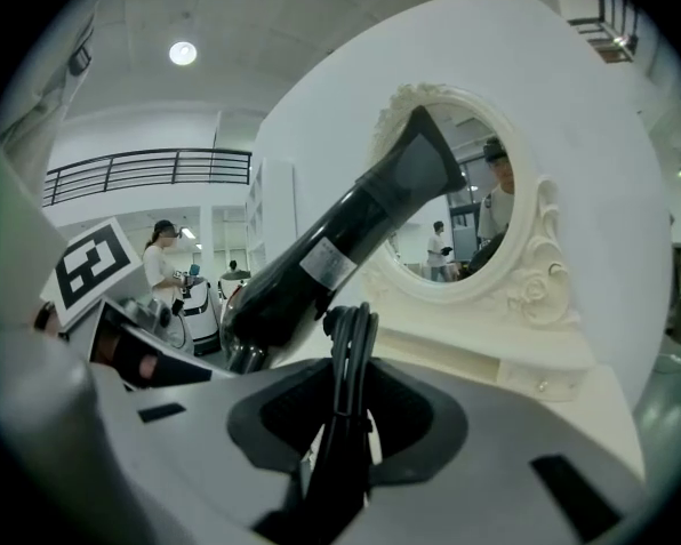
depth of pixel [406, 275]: 0.520 m
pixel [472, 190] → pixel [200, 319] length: 3.043 m
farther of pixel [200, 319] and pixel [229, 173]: pixel [229, 173]
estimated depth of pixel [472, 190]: 0.357 m
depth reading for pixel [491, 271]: 0.307 m
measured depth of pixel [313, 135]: 0.975 m
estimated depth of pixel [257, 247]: 1.417 m
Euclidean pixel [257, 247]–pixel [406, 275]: 1.307 m
